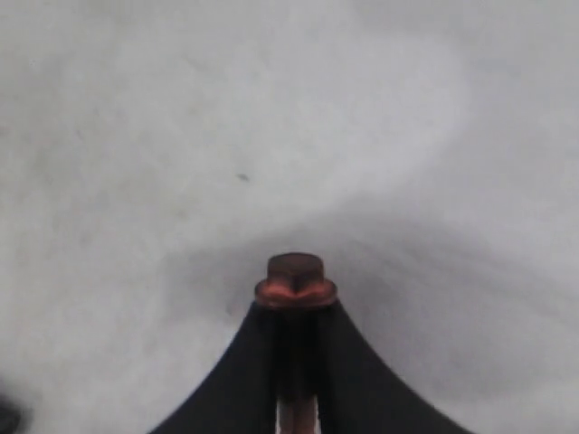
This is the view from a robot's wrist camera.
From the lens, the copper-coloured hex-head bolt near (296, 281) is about four inches away.
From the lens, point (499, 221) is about six inches away.
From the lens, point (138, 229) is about six inches away.
